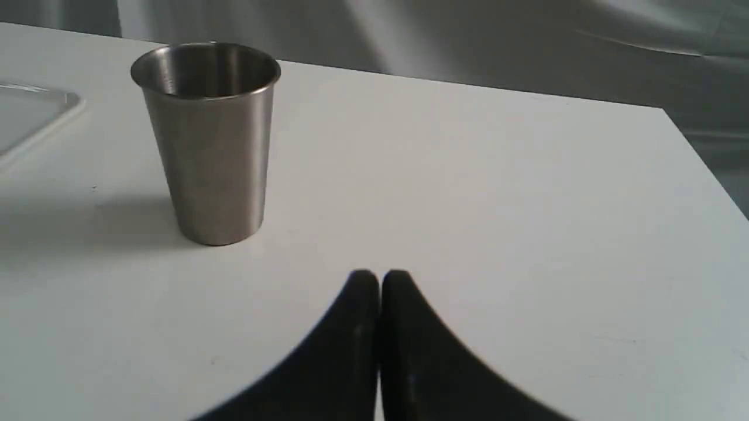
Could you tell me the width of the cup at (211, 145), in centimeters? 7.3 cm.
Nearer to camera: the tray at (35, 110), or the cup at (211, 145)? The cup.
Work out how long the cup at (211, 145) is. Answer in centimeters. 13.7 cm.
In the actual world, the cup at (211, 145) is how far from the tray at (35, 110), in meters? 0.281 m.
